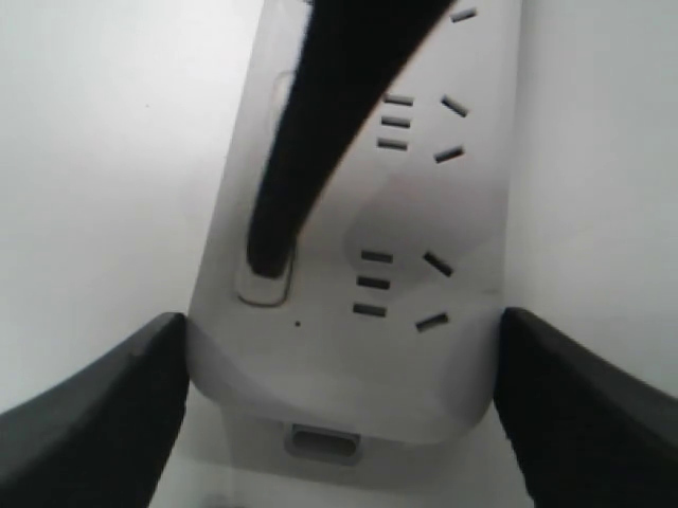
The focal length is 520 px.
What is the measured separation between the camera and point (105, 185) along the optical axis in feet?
0.523

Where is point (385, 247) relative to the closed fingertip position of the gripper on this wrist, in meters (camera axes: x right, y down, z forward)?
(0.010, -0.028, 0.001)

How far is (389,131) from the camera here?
13.0 centimetres

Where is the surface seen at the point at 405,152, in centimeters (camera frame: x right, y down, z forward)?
(1.7, -1.9, 12.8)

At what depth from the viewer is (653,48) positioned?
0.575 ft

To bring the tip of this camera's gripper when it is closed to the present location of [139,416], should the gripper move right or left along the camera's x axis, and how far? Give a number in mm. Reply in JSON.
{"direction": "left", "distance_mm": 37}

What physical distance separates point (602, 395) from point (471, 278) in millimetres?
41

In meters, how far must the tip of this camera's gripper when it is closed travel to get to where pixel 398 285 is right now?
0.023

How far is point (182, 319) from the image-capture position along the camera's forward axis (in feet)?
0.390

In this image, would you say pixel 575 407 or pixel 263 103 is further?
pixel 263 103

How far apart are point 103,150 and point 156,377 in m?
0.090

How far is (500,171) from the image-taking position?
0.129 metres

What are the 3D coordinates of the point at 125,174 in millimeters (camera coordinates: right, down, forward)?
(-65, -17, 161)

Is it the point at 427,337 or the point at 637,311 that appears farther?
the point at 637,311

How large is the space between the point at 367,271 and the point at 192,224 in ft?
0.207

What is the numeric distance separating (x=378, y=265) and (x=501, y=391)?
0.130 ft

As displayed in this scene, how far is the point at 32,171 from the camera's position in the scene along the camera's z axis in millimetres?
161

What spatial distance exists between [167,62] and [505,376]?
0.139 m

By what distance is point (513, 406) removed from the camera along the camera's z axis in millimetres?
113

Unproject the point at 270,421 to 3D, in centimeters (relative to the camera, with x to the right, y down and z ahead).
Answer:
(-0.9, 2.6, 7.2)

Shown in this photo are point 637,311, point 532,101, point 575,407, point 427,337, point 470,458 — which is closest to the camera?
point 470,458

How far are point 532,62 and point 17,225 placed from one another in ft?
0.553

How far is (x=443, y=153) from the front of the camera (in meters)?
0.129

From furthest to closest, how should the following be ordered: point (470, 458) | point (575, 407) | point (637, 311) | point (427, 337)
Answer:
point (637, 311), point (427, 337), point (575, 407), point (470, 458)

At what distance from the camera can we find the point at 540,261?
153mm

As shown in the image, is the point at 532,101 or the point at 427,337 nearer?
the point at 427,337

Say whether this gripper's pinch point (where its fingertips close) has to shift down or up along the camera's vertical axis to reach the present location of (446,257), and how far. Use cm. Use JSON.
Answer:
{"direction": "up", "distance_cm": 2.6}
